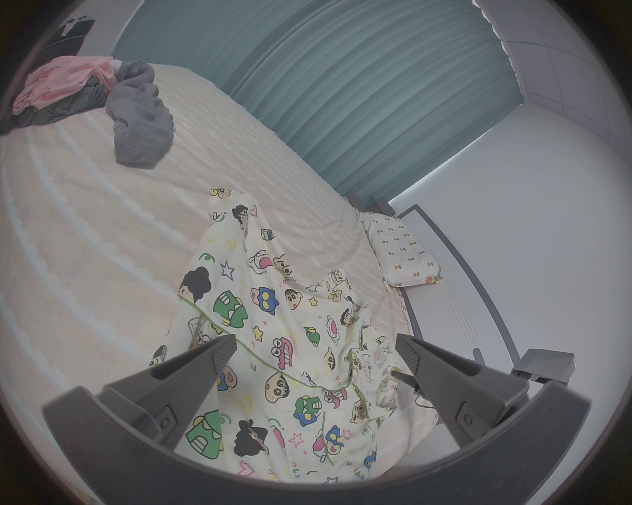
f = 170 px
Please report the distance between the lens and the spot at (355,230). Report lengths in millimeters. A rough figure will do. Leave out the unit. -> 926
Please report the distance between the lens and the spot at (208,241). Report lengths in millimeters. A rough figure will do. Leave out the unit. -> 205
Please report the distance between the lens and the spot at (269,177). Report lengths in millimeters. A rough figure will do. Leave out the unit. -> 533
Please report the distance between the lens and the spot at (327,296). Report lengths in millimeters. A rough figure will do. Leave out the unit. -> 358
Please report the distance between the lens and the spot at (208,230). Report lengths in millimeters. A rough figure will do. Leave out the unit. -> 212
